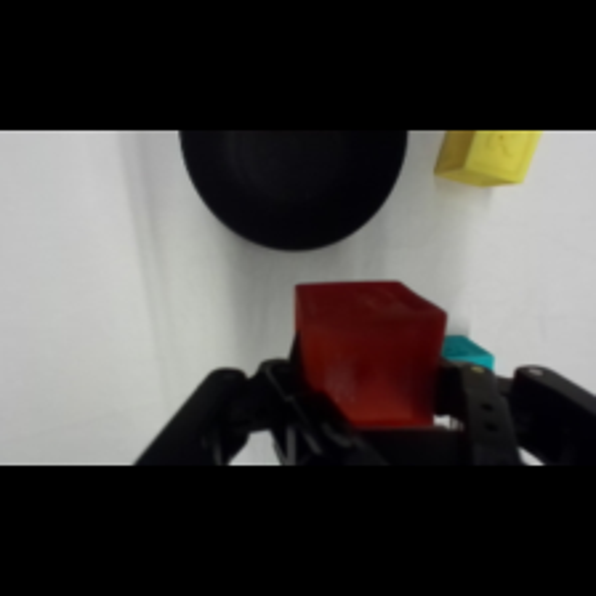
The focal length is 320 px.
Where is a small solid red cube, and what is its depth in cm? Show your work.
Pixel: (373, 349)
Edges: (301, 355), (440, 355)
Apparent span = 440 - 301 = 139 px
Physical span ~ 5.3 cm
Distance = focal length * physical span / apparent span = 320 * 5.3 / 139 = 12.2 cm
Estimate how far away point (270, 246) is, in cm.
26.7
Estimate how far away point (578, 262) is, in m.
0.359
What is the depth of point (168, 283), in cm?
33.3
